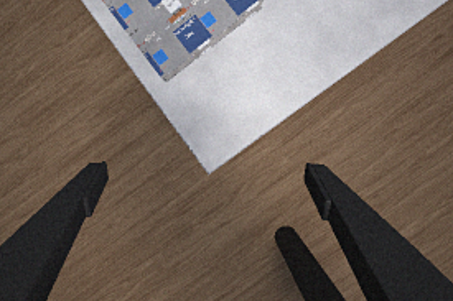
my fingertips and the spot at (191, 35): how far apart? (Unit: cm) Leave out the unit.
26.4
